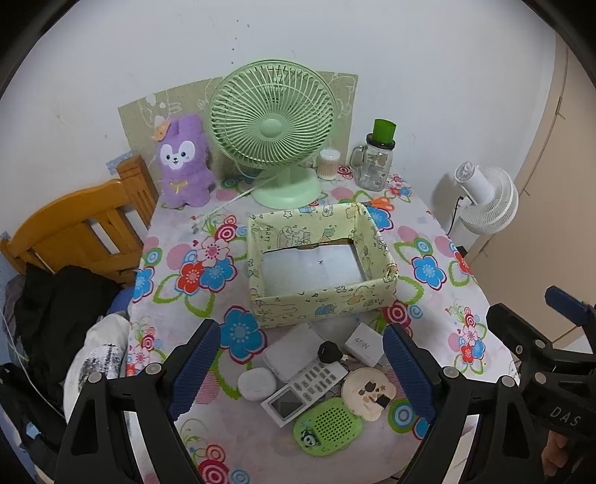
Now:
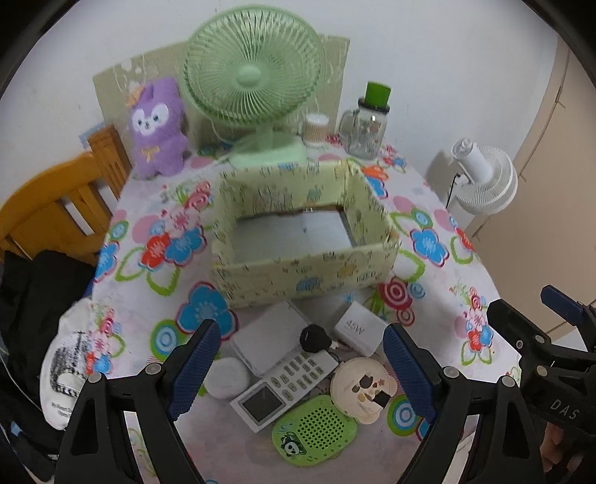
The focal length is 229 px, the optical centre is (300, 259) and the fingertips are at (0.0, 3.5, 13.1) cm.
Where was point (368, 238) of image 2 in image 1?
[373, 269]
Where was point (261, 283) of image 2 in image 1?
[288, 310]
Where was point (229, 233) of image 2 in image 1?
[260, 268]
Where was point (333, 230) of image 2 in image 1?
[345, 261]
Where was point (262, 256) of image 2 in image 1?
[287, 286]
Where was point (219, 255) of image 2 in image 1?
[256, 289]
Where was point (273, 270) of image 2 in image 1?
[298, 301]
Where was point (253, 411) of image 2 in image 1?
[280, 410]
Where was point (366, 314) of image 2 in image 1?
[371, 332]
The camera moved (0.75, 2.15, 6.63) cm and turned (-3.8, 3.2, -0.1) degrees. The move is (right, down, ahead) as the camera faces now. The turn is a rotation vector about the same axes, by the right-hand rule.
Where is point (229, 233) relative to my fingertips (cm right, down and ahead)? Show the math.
Match in image 1: (260, 268)
Lens distortion: small
Corrected for the turn = (260, 268) rotated by (3.8, -3.2, 0.1) degrees = (247, 253)
Disparity in y = 253 - 233 = 20 px
Pixels from centre = 253 - 259 = -6 px
Depth = (focal length * move down - pixels from centre * move ahead) / disparity = (229 * 2.15 - (-6) * 6.63) / 20 = (492.35 - (-39.78)) / 20 = 532.13 / 20 = 26.6 cm
Right of the camera ~ -8.5 cm
Down from the camera ~ -3.1 cm
Offset = (right, down, depth) - fingertips = (-8.5, -3.1, 26.6) - (0.0, 3.5, 13.1) = (-8.5, -6.6, 13.5) cm
Between the fingers? no
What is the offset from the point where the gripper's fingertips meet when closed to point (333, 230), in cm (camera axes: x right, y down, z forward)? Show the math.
Match in image 1: (345, 261)
Lens distortion: small
Corrected for the turn = (345, 261) rotated by (3.8, -3.2, 0.1) degrees = (332, 246)
Disparity in y = 246 - 230 = 16 px
Pixels from centre = 246 - 259 = -13 px
Depth = (focal length * move down - pixels from centre * move ahead) / disparity = (229 * 2.15 - (-13) * 6.63) / 16 = (492.35 - (-86.19)) / 16 = 578.54 / 16 = 36.2 cm
Right of the camera ~ 5.4 cm
Down from the camera ~ -4.7 cm
Offset = (right, down, depth) - fingertips = (5.4, -4.7, 36.2) - (0.0, 3.5, 13.1) = (5.4, -8.2, 23.1) cm
Between the fingers? no
